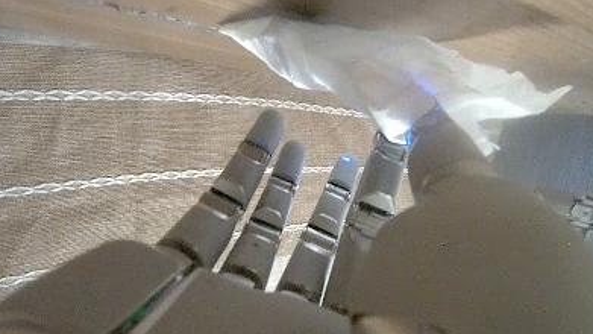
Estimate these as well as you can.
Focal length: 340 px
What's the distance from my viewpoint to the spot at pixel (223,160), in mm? approximately 562 mm
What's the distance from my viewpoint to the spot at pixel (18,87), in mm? approximately 435 mm
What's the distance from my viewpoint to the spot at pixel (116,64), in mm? approximately 479 mm
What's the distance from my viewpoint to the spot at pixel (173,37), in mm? approximately 335 mm
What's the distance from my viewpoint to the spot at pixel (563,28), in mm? approximately 160 mm
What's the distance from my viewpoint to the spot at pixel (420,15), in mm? approximately 170 mm
